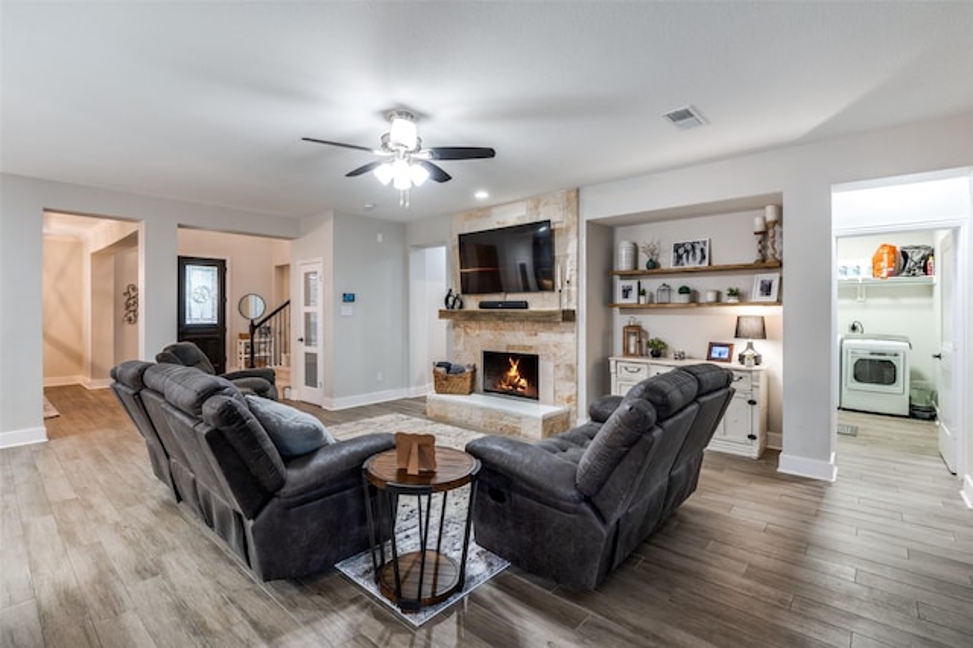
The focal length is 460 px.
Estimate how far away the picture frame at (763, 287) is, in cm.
446.9
